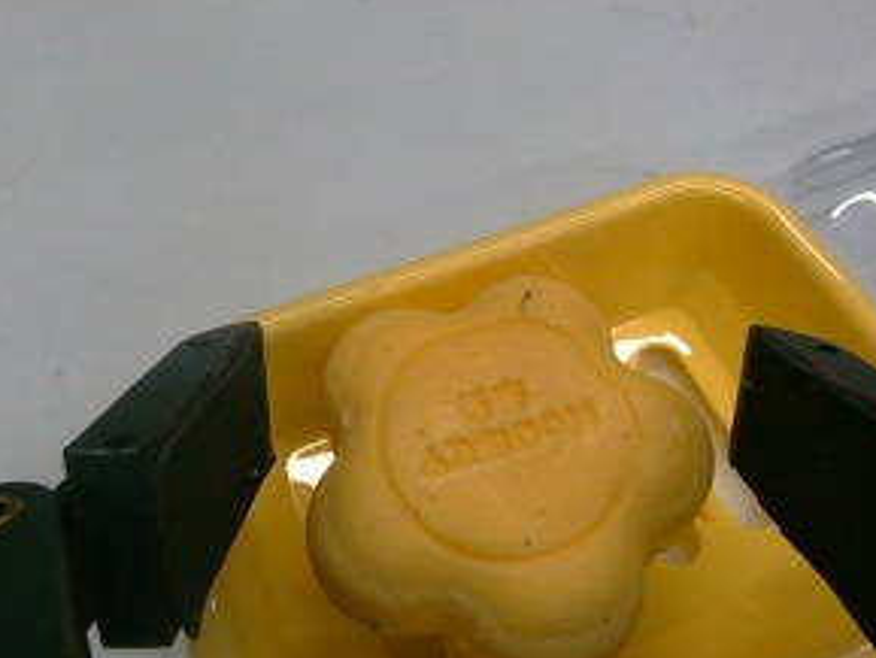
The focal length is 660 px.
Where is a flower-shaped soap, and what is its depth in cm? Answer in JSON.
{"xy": [519, 477], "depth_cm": 9.4}
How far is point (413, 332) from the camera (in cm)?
10.8
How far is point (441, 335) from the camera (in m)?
0.107
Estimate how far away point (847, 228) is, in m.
0.173
